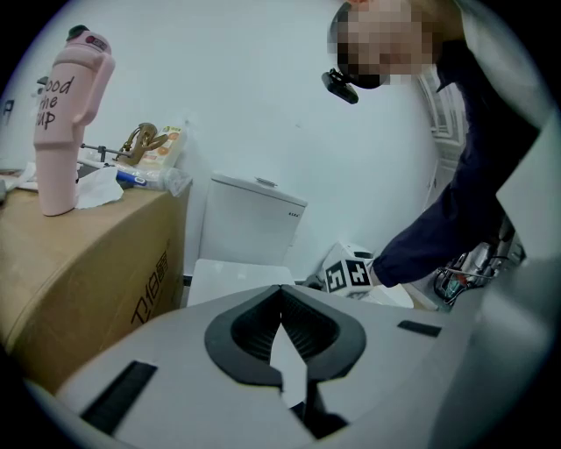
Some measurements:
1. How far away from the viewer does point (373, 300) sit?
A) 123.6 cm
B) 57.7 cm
B
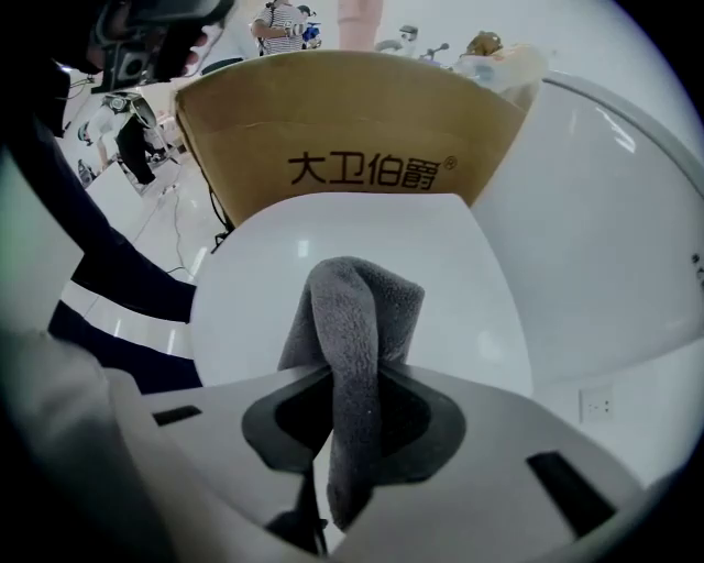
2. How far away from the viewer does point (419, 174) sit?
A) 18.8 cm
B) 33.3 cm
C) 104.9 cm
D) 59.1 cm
B
